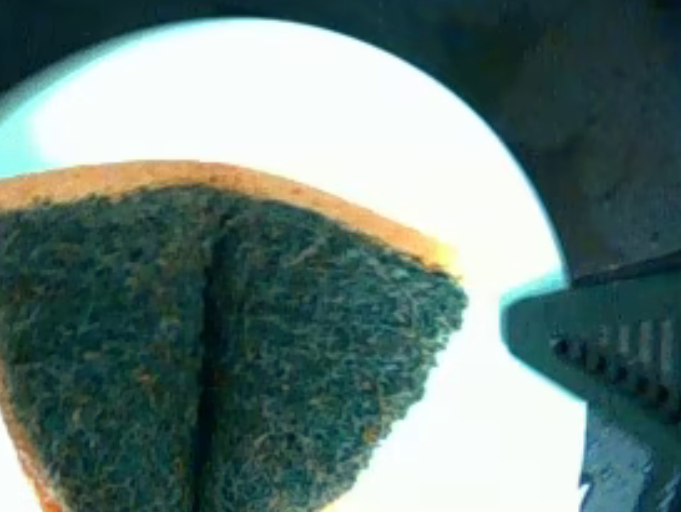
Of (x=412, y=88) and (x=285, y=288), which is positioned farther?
(x=412, y=88)

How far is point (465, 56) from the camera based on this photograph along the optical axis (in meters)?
0.233

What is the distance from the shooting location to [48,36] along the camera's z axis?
16.0 centimetres

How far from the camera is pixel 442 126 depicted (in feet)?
0.735

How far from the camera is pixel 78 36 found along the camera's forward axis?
0.164 m

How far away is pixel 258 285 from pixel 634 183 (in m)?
0.226

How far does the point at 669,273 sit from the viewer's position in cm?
18.9

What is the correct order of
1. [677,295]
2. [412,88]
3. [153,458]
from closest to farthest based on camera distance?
[153,458], [677,295], [412,88]

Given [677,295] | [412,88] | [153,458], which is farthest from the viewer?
[412,88]

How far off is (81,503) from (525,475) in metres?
0.206

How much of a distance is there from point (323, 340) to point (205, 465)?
0.058 feet

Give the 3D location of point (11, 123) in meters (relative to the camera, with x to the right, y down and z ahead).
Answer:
(-0.066, -0.027, 0.154)

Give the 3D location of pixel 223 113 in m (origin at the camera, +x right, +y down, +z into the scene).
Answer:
(-0.026, -0.032, 0.179)

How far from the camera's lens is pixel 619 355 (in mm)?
203

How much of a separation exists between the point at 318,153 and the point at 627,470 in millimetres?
170

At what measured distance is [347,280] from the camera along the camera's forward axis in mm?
88

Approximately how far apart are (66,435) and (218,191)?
3.0 cm

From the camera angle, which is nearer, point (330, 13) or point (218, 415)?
point (218, 415)

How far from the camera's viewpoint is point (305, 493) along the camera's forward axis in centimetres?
8.2

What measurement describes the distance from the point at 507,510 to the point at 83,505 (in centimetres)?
20.3

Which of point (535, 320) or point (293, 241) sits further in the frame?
point (535, 320)

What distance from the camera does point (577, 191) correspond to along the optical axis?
0.267m

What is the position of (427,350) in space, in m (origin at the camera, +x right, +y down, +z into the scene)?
(0.009, 0.010, 0.089)
